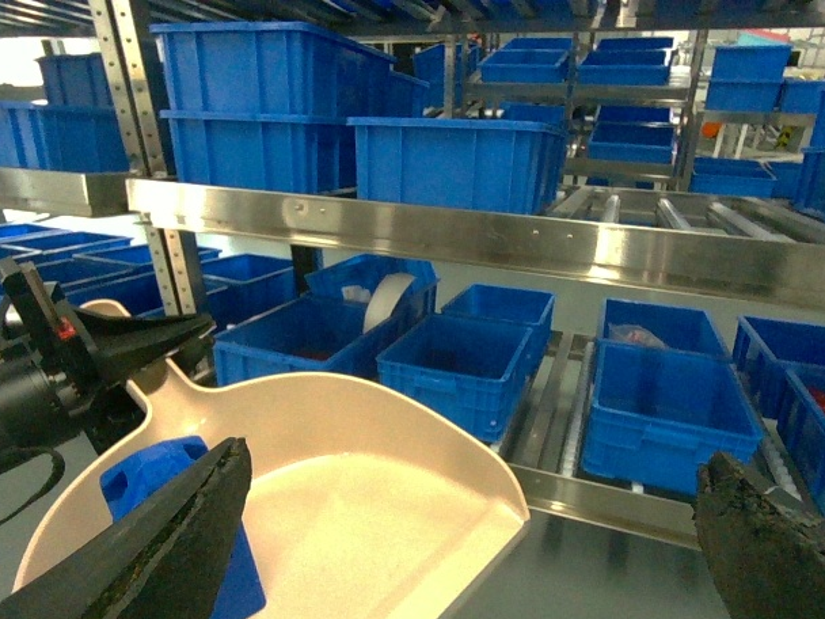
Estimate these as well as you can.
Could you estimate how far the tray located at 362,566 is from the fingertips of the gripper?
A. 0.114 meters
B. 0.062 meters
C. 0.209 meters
C.
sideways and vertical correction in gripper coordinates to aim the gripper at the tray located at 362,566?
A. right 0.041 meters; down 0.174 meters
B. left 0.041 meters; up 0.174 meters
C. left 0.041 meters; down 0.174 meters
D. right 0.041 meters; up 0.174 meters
C.
